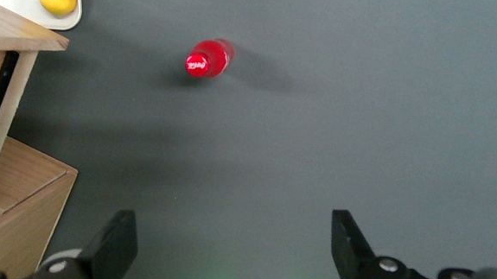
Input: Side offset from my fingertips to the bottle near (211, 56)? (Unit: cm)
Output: Estimate: 4.1 cm to the left.
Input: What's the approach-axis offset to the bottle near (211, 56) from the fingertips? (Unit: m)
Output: Approx. 0.267 m.
